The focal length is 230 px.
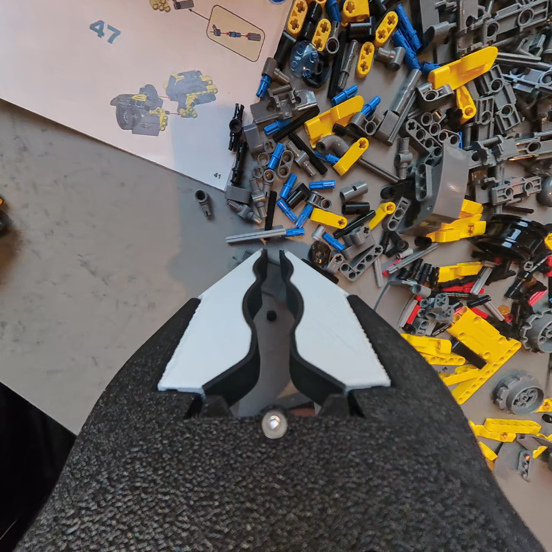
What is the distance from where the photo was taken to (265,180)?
0.462 ft

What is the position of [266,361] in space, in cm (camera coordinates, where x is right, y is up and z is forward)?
(-0.7, -6.7, 18.2)

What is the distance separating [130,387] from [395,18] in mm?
212

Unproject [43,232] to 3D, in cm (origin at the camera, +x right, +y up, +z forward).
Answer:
(-14.4, 2.7, 14.3)

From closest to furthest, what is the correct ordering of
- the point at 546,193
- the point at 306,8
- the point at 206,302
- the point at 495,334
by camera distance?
the point at 206,302 → the point at 306,8 → the point at 546,193 → the point at 495,334

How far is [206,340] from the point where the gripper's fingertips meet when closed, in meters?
0.087

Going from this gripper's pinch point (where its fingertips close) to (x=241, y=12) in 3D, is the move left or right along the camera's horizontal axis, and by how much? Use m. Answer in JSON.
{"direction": "left", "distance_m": 0.018}

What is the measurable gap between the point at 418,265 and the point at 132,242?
0.198m

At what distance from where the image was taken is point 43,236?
0.144m

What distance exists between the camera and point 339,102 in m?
0.135

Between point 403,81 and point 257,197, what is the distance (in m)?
0.112

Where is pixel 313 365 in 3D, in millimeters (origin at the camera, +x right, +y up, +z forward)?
(11, -27, 69)

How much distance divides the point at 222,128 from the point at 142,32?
0.188ft

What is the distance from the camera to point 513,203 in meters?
0.166

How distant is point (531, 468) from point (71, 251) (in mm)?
462

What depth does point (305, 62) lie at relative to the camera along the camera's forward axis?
0.129 metres

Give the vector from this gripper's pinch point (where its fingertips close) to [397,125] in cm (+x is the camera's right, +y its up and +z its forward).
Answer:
(7.5, 7.8, -1.1)

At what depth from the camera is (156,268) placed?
15.6 cm

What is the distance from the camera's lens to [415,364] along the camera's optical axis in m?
0.069

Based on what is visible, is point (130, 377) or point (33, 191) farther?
point (33, 191)

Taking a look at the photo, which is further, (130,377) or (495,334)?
(495,334)

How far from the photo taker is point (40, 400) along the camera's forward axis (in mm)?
171

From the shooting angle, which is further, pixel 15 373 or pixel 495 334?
pixel 495 334

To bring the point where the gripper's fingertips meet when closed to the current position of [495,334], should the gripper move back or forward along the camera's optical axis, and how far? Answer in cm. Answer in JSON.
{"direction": "forward", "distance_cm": 3.2}

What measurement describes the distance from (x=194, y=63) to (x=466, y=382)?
0.999ft

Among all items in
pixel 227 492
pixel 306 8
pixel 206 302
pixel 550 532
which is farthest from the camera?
pixel 550 532

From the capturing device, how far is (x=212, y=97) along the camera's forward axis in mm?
133
